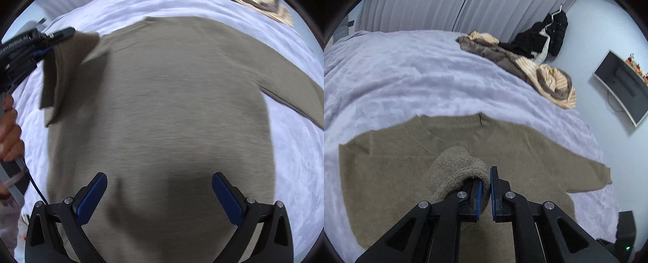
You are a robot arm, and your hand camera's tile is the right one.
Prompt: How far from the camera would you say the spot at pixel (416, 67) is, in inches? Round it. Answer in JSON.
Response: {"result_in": 13}

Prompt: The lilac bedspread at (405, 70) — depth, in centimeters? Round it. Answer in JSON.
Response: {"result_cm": 31}

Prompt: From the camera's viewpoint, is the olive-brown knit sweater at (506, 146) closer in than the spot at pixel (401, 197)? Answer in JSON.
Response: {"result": false}

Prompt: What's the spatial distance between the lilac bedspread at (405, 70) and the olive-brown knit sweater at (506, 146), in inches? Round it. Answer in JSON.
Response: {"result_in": 16}

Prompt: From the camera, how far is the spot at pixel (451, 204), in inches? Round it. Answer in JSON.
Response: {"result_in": 3}

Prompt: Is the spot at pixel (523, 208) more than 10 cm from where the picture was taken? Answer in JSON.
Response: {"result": false}

